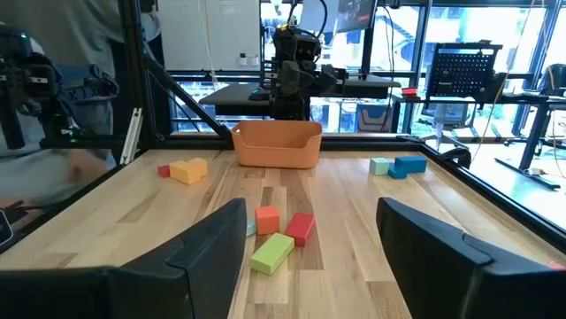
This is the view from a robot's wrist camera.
Query: Based on the photo, which is farther from the gripper's fingertips: the red block @ (299, 229) or the light green bar @ (271, 252)?
a: the light green bar b: the red block
Result: b
Query: Is the orange cube @ (266, 213) within 5in of the gripper's fingertips in a straight line?
a: Yes b: No
Result: b
